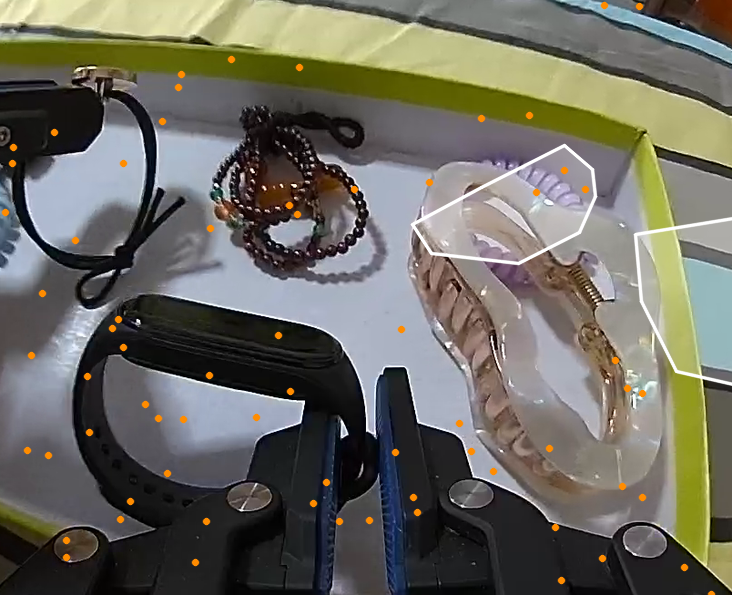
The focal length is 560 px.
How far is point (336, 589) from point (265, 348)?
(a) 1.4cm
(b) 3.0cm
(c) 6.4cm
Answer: c
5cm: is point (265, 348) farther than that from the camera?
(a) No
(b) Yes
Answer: b
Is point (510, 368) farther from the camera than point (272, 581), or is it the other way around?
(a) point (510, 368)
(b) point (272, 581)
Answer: a
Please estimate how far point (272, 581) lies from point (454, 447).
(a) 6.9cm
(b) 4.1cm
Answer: b
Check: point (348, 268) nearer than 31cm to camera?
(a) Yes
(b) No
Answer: a
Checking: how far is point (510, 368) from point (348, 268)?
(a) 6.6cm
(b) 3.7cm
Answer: a
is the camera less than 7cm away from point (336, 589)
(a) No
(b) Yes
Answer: a
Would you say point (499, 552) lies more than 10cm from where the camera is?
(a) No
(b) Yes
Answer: a
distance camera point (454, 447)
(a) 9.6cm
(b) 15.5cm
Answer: a
